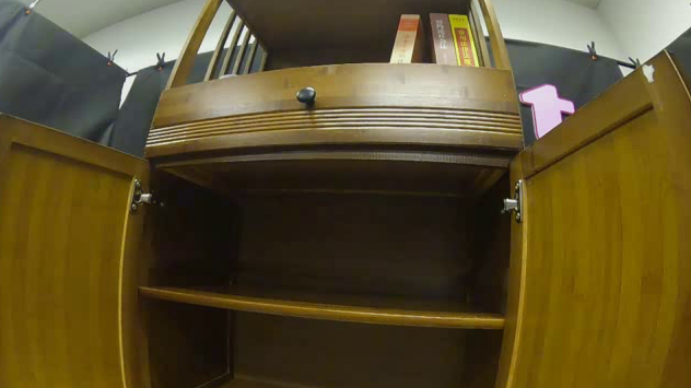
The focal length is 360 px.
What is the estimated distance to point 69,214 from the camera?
0.363 meters

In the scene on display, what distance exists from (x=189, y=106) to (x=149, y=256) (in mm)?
296

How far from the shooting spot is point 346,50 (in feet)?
3.269

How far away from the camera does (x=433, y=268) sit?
2.426 feet

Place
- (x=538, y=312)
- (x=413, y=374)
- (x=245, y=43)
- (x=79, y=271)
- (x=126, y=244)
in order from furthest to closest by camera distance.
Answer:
1. (x=245, y=43)
2. (x=413, y=374)
3. (x=126, y=244)
4. (x=79, y=271)
5. (x=538, y=312)

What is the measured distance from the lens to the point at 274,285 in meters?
0.777

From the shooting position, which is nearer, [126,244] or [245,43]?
[126,244]

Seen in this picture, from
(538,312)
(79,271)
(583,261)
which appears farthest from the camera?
(79,271)

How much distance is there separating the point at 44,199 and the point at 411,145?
0.490 metres

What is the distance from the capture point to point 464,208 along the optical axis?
30.10 inches

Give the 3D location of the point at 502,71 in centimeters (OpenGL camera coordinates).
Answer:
(23.2, 22.0, -46.1)

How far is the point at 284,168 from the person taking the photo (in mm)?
547

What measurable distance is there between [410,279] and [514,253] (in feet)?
1.279

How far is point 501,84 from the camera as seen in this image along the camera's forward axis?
453mm

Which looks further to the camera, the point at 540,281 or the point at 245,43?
the point at 245,43

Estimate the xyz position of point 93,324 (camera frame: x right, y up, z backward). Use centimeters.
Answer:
(-36.7, -19.1, -37.2)

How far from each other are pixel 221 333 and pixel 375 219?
47.3 cm

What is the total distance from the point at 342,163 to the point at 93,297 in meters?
0.427

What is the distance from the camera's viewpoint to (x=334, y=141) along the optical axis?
471 millimetres

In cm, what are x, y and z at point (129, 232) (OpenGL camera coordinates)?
(-33.5, -5.2, -46.6)

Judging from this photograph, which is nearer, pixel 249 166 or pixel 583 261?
pixel 583 261

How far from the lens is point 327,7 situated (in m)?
0.811

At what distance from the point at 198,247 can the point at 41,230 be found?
36.5 cm
